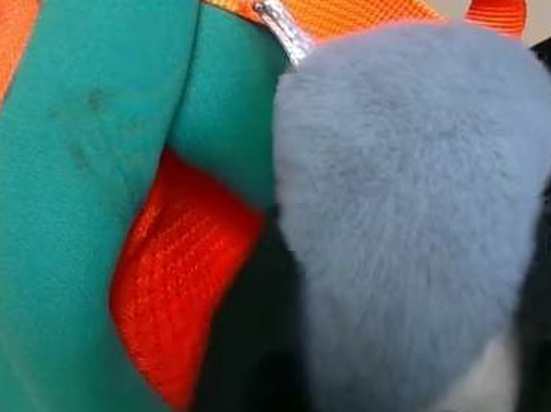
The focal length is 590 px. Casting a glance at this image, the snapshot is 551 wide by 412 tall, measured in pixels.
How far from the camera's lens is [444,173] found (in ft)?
0.281

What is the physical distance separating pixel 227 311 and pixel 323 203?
21 mm

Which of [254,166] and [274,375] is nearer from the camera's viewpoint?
[274,375]

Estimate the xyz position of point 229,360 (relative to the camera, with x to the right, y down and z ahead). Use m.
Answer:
(-0.006, 0.020, 0.079)

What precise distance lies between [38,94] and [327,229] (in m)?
0.051

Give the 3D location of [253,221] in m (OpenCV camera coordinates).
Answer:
(-0.004, 0.003, 0.120)

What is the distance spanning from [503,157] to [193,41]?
58mm

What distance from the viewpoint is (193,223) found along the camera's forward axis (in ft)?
0.369

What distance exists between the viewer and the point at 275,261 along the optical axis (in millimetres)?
91

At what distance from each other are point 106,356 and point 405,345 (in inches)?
1.99

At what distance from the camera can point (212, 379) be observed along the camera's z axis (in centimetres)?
7.8

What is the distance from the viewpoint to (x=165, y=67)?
0.103 meters

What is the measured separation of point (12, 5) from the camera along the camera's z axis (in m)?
0.106

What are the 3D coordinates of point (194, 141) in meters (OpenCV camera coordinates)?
(-0.014, -0.012, 0.110)

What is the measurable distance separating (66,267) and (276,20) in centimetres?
5.7

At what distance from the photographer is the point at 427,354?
81mm

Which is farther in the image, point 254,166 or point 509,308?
point 254,166

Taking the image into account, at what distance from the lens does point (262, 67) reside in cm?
11.3

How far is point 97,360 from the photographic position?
102 mm

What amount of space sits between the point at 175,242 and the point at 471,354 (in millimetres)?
56
